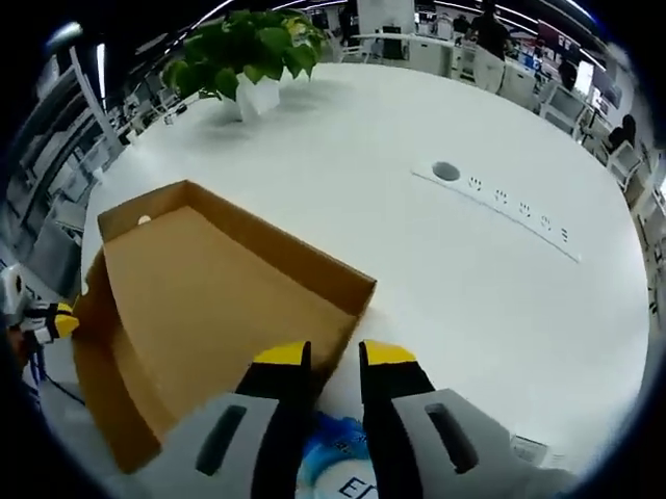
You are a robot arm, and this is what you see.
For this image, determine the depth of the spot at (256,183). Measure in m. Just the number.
0.29
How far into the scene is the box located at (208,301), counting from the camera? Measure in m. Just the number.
0.16
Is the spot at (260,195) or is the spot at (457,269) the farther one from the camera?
spot at (260,195)
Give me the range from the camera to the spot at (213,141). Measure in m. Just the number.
0.41
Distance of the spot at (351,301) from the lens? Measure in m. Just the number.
0.17
